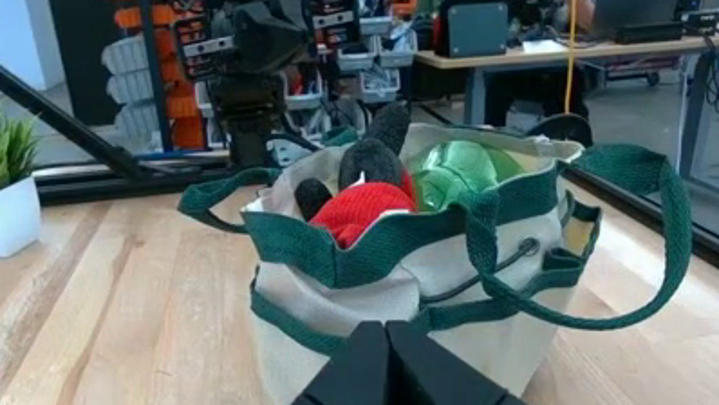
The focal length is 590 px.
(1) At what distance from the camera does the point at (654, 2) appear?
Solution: 2.5 meters
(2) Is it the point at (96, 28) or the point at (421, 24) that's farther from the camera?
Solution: the point at (96, 28)
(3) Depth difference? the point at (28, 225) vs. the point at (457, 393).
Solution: 0.5 meters
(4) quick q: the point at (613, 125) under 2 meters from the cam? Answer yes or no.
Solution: no
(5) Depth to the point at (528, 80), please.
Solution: 2.7 meters
